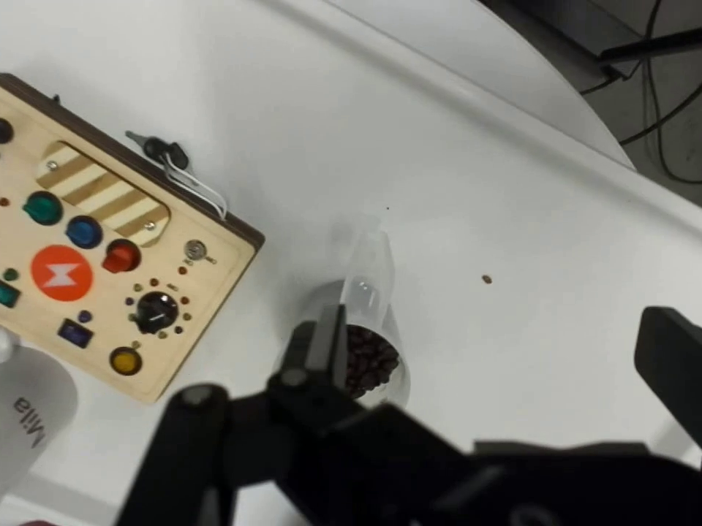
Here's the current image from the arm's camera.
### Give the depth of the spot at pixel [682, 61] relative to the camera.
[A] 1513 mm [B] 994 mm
B

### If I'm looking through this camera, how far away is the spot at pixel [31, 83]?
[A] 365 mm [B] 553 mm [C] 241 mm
A

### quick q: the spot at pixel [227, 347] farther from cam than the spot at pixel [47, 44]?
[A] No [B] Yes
B

